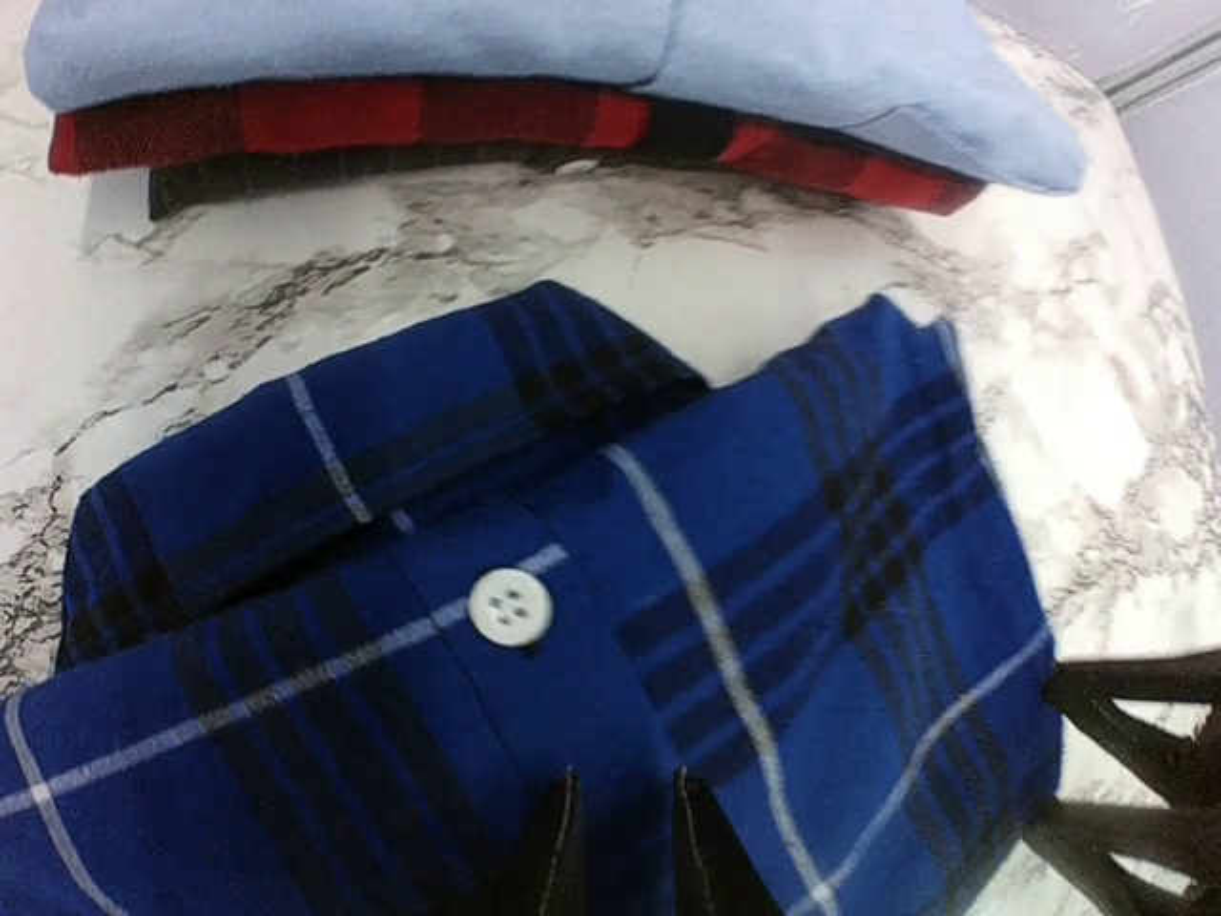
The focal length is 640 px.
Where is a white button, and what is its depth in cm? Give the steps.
Location: (510, 602)
Endpoints: (470, 607), (552, 607)
Span in the image = 552 - 470 = 82 px
True span: about 1.4 cm
Depth = focal length * true span / span in the image = 640 * 1.4 / 82 = 10.9 cm
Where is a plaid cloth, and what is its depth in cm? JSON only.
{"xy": [277, 726], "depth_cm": 9.0}
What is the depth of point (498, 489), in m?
0.13
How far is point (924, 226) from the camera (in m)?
0.24
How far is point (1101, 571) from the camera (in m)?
0.26
